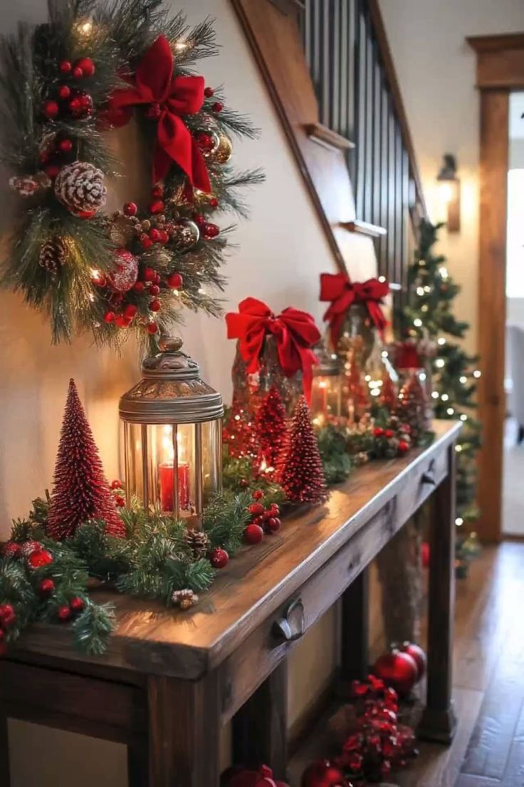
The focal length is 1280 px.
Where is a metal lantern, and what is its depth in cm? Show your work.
Location: (172, 436)
Endpoints: (167, 338), (188, 526)
Size in the image = sqrt((188 - 167)**2 + (526 - 338)**2) = 189 px
Actual size ~ 31.6 cm
Distance from the camera = focal length * actual size / size in the image = 1280 * 31.6 / 189 = 214.0 cm
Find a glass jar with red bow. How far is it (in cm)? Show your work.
Location: (359, 342)
Endpoints: (346, 274), (372, 410)
Size in the image = sqrt((372 - 346)**2 + (410 - 274)**2) = 138 px
Actual size ~ 34.9 cm
Distance from the camera = focal length * actual size / size in the image = 1280 * 34.9 / 138 = 323.7 cm
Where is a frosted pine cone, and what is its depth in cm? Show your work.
Location: (81, 188)
Endpoints: (65, 167), (97, 210)
Size in the image = sqrt((97 - 65)**2 + (210 - 167)**2) = 54 px
Actual size ~ 8.3 cm
Distance from the camera = focal length * actual size / size in the image = 1280 * 8.3 / 54 = 196.7 cm
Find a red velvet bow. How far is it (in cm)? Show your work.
Location: (166, 112)
Endpoints: (145, 53), (200, 189)
Size in the image = sqrt((200 - 145)**2 + (189 - 53)**2) = 147 px
Actual size ~ 25.2 cm
Distance from the camera = focal length * actual size / size in the image = 1280 * 25.2 / 147 = 219.4 cm
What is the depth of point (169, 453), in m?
2.154
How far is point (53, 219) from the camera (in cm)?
200.4
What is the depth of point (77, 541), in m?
1.960
